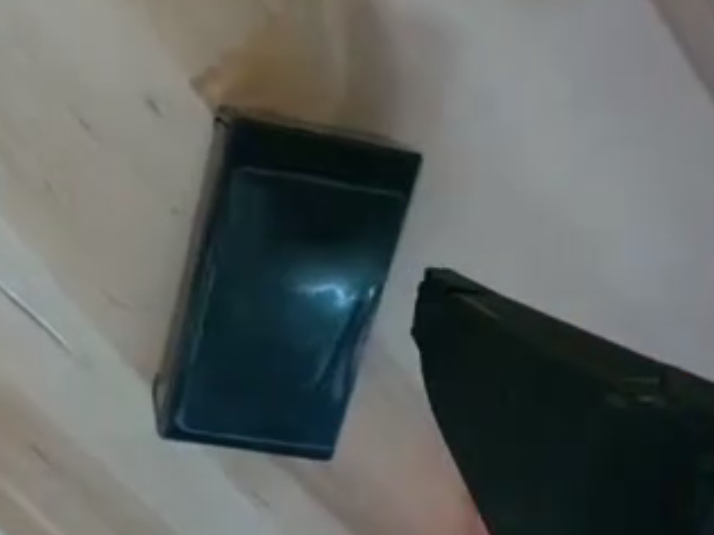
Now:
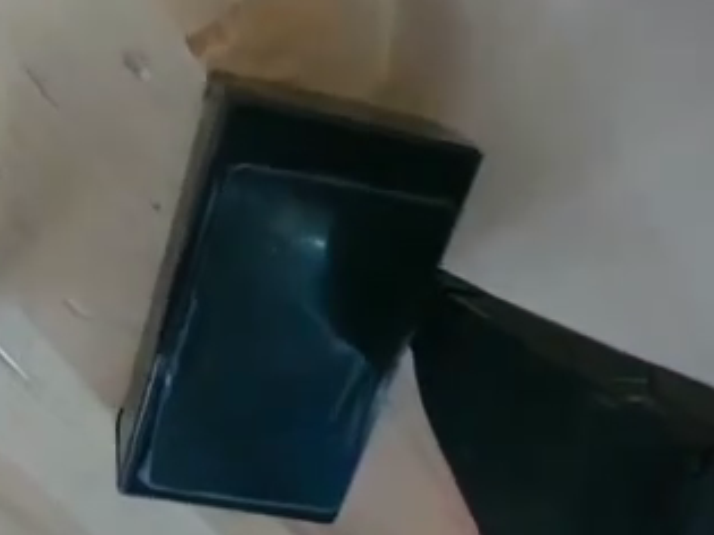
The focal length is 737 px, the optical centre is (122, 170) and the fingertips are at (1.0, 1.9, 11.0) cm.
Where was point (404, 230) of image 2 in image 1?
[368, 216]
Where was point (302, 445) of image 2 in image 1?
[301, 396]
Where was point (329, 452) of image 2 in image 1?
[323, 400]
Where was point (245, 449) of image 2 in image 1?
[256, 396]
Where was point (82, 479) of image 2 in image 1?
[125, 442]
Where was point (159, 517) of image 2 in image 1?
[188, 470]
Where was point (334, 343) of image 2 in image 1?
[321, 310]
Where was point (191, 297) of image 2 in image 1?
[209, 279]
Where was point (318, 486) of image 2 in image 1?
[316, 429]
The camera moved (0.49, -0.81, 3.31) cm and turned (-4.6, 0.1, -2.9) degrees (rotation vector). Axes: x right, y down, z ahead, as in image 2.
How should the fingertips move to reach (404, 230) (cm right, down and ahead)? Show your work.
In image 1: (368, 216)
Lens distortion: small
Corrected for the turn = (368, 216) rotated by (4.6, -0.1, 2.9) degrees = (365, 169)
Shift in y = 169 - 230 = -61 px
Pixels from centre = 169 - 170 = -1 px
Depth = (focal length * move down - pixels from centre * move ahead) / shift = (737 * (-0.81) - (-1) * 3.31) / (-61) = (-596.97 - (-3.31)) / (-61) = -593.66 / (-61) = 9.7 cm
Right of the camera = (x - centre x) * depth / focal length = (404 - 122) * 9.7 / 737 = 3.7 cm
Down from the camera = (y - centre y) * depth / focal length = (230 - 170) * 9.7 / 737 = 0.8 cm
Offset = (right, down, depth) - fingertips = (3.7, 0.8, 9.7) - (1.0, 1.9, 11.0) = (2.7, -1.1, -1.3) cm
Between the fingers? maybe
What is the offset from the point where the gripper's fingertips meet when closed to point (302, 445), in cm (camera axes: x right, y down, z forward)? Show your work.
In image 1: (301, 396)
Lens distortion: small
Corrected for the turn = (301, 396) rotated by (4.6, -0.1, 2.9) degrees = (286, 341)
Shift in y = 341 - 445 = -104 px
Pixels from centre = 341 - 170 = 171 px
Depth = (focal length * move down - pixels from centre * move ahead) / shift = (737 * (-0.81) - 171 * 3.31) / (-104) = (-596.97 - 566.01) / (-104) = -1162.98 / (-104) = 11.2 cm
Right of the camera = (x - centre x) * depth / focal length = (302 - 122) * 11.2 / 737 = 2.7 cm
Down from the camera = (y - centre y) * depth / focal length = (445 - 170) * 11.2 / 737 = 4.2 cm
Offset = (right, down, depth) - fingertips = (2.7, 4.2, 11.2) - (1.0, 1.9, 11.0) = (1.7, 2.3, 0.2) cm
Between the fingers? no
